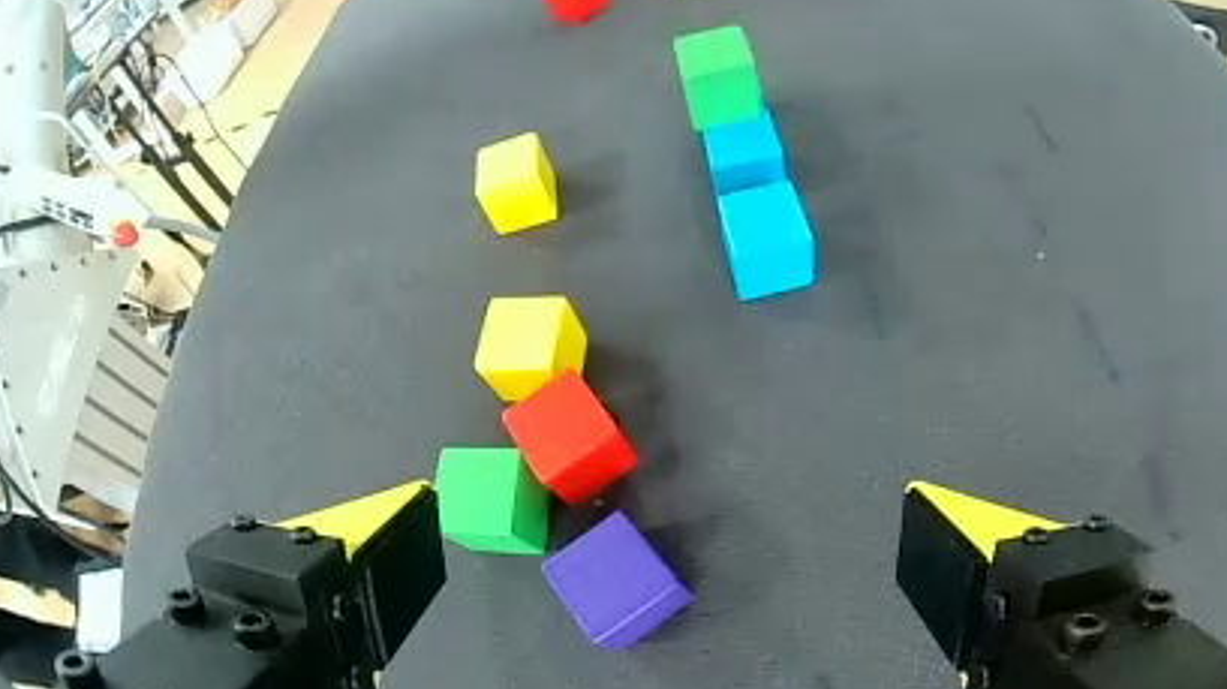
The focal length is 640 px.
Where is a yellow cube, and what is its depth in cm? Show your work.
Location: (515, 188)
Opposite edges: (500, 141), (529, 227)
Size in pixels = √((529 − 500)² + (227 − 141)²) = 91 px
Real size ≈ 4.2 cm
Depth = focal length × real size / size in pixels = 640 × 4.2 / 91 = 29.5 cm
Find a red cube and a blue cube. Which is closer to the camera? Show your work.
Red cube: pixel (569, 440), depth ≈ 19.2 cm
Blue cube: pixel (765, 218), depth ≈ 23.2 cm
Compare the depths: 19.2 < 23.2
Answer: red cube
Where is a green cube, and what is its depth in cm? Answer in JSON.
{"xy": [488, 494], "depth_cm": 18.4}
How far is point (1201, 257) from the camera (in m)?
0.22
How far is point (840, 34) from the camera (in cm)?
34.3
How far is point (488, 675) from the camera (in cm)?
17.4
